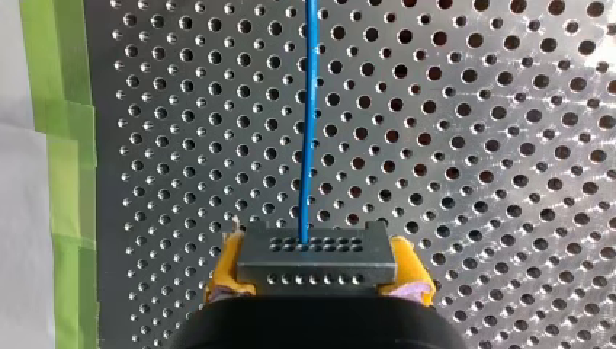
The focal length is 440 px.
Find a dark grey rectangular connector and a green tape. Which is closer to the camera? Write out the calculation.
Dark grey rectangular connector: at (345, 262), depth ≈ 11.0 cm
Green tape: at (53, 18), depth ≈ 30.2 cm
Compare the depths: 11.0 < 30.2
Closer: dark grey rectangular connector
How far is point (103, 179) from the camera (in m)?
0.33
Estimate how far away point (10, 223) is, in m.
0.36
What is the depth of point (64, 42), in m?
0.30
